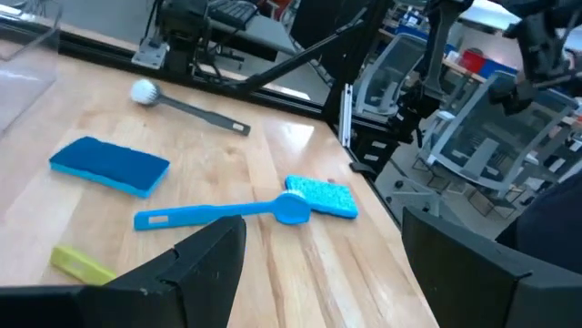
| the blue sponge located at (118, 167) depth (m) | 0.329 |
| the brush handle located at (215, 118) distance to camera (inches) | 19.9 |
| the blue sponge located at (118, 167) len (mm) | 109 |
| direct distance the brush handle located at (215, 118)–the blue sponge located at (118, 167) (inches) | 8.1 |
